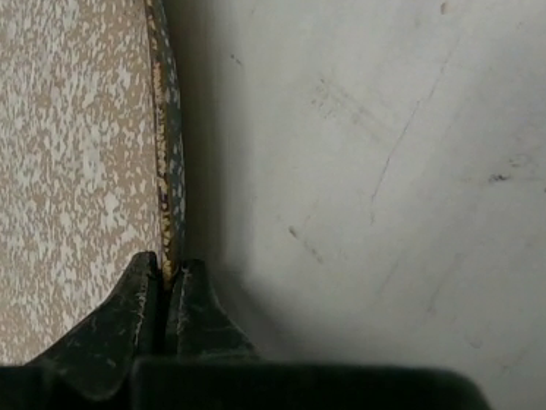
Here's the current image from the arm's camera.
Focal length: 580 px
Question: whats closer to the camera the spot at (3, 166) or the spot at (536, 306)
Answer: The spot at (536, 306)

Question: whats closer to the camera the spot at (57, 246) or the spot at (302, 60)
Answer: The spot at (302, 60)

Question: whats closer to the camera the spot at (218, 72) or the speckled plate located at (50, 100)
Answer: The spot at (218, 72)

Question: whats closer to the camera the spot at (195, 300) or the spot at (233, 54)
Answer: The spot at (195, 300)

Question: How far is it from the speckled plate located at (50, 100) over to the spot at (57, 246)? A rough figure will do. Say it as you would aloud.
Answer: Two inches

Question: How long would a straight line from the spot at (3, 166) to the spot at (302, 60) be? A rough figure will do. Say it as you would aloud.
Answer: Seven inches

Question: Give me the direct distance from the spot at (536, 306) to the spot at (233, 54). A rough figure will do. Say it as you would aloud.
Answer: Four inches

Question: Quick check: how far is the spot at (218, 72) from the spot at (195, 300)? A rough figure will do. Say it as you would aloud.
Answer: Three inches

